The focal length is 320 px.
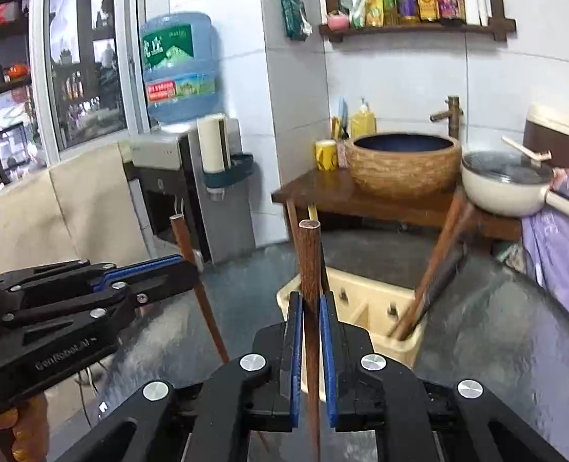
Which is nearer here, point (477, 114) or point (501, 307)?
point (501, 307)

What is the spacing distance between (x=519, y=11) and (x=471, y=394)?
126.8 cm

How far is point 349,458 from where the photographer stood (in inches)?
10.92

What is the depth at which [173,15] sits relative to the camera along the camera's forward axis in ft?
2.605

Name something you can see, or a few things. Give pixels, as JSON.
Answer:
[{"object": "blue water jug", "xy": [182, 68]}]

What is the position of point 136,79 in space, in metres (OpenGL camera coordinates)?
(-0.605, 0.596, -1.058)

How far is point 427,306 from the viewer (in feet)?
0.795

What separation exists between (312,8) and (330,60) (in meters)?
0.245

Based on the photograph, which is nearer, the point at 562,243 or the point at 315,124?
the point at 562,243

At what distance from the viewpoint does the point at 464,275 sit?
530mm

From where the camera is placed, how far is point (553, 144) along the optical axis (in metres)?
0.643

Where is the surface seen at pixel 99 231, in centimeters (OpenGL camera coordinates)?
(-69.9, -0.7, -104.4)

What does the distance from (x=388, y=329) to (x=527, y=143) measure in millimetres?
856

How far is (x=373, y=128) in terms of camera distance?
46.66 inches

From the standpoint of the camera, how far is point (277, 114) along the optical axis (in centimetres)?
102.9

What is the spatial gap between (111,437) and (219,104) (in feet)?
3.814

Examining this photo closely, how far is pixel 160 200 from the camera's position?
112.9 cm
